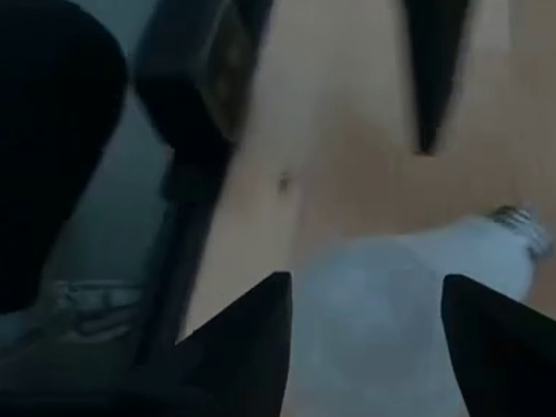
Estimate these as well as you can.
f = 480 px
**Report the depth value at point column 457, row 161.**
0.199 m

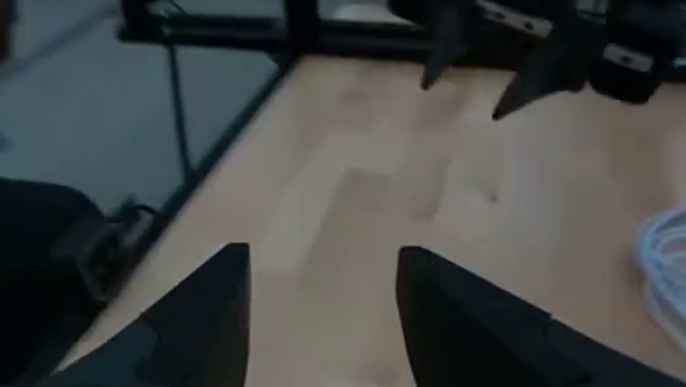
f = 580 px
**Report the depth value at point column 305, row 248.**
0.453 m

